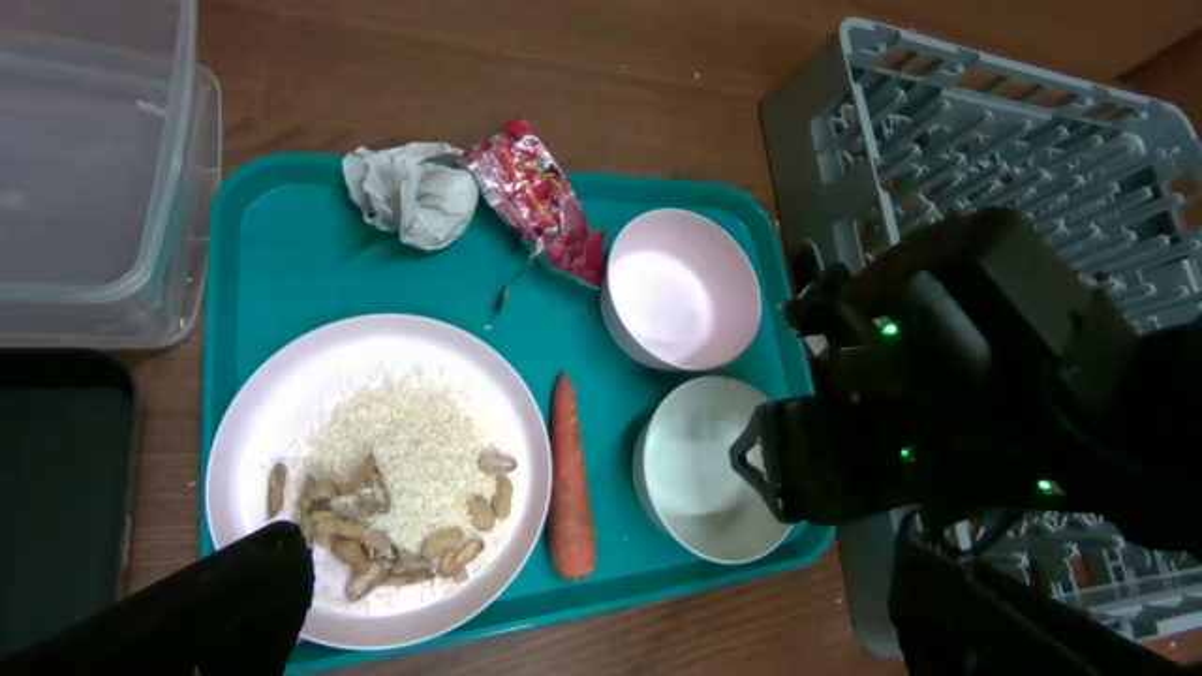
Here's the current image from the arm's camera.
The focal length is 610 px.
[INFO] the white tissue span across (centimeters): 8
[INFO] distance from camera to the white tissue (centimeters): 39
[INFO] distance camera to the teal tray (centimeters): 38
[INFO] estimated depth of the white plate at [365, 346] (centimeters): 37
